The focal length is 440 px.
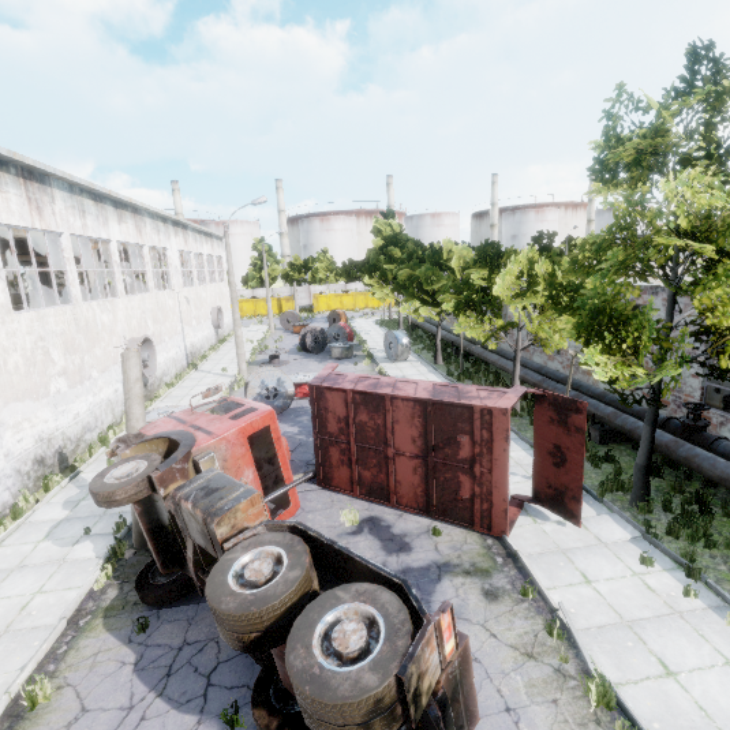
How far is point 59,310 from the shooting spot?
51.2ft

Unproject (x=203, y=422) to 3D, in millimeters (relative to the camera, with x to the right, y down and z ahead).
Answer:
(-3490, 1252, 9607)

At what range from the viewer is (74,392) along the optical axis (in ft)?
53.0

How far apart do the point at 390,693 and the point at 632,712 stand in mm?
4326

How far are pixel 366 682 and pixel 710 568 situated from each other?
843 centimetres

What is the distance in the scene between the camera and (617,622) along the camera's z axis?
7.47 m

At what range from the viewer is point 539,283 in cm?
1404

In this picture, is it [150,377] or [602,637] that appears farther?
[150,377]

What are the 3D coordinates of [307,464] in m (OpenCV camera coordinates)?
(-1.84, 3.24, 14.25)

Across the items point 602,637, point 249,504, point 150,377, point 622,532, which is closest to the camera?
point 249,504

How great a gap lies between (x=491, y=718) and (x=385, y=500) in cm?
577

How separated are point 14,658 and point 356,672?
7.33 m

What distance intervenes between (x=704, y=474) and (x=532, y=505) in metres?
4.10

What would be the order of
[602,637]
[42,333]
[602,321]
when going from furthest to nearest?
[42,333]
[602,321]
[602,637]

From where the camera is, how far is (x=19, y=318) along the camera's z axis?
13.5 meters

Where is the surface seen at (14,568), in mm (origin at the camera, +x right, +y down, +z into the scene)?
(-7894, 4591, 10086)

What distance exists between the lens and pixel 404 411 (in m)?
10.6

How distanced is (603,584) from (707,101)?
9.23m

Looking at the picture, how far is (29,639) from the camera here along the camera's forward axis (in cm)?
805

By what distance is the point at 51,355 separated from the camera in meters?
14.9

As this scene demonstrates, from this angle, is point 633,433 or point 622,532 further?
point 633,433

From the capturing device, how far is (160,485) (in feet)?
25.9

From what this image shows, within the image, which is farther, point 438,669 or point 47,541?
point 47,541
